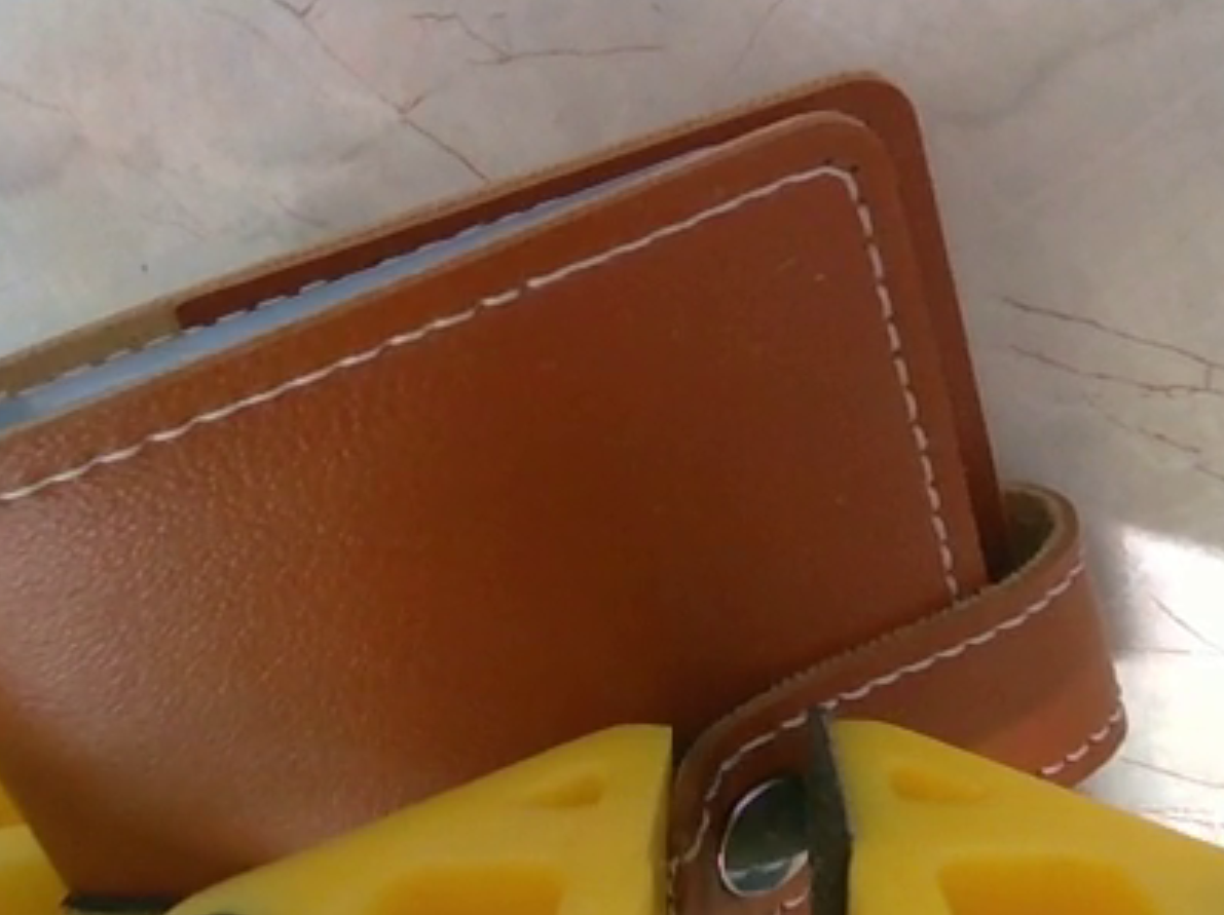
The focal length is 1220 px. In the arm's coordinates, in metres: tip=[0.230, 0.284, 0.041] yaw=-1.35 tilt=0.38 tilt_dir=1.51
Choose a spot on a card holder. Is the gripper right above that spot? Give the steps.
Card holder: at (454, 491)
Spot straight below the gripper: (751, 784)
Error right in the picture ≈ -0.016 m
Error up in the picture ≈ 0.028 m
Picture right, in the arm's axes = (cos(yaw), sin(yaw)) = (cos(-1.35), sin(-1.35)) = (0.219, -0.976)
Picture up, in the arm's axes = (-sin(yaw), cos(yaw)) = (0.976, 0.219)
Move = error right × picture right + error up × picture up = -0.016 × (0.219, -0.976) + 0.028 × (0.976, 0.219) = (0.024, 0.022) m
Target = tip + move = (0.230, 0.284) + (0.024, 0.022) = (0.254, 0.306) m
Distance to move = √(0.024² + 0.022²) = 0.033 m
Lined up (within 0.02 m)? 0.033 ≥ 0.02, so no
